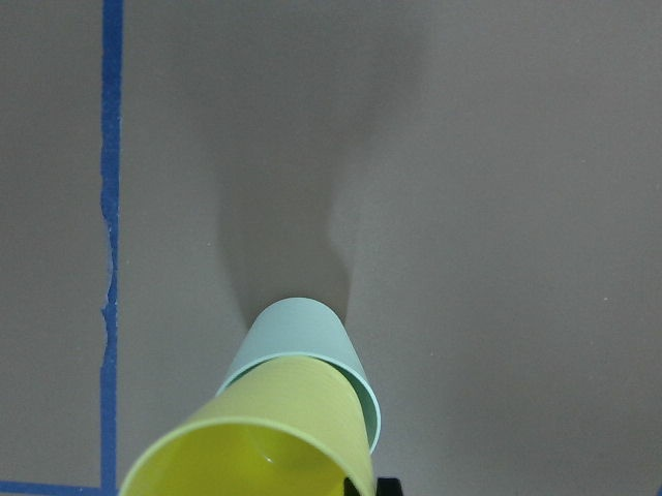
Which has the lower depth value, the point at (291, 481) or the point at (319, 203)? The point at (291, 481)
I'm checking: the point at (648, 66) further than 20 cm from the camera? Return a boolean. True
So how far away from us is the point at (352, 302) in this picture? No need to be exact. 29 cm
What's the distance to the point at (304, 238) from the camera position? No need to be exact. 28 cm
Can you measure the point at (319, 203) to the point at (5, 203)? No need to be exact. 17 cm
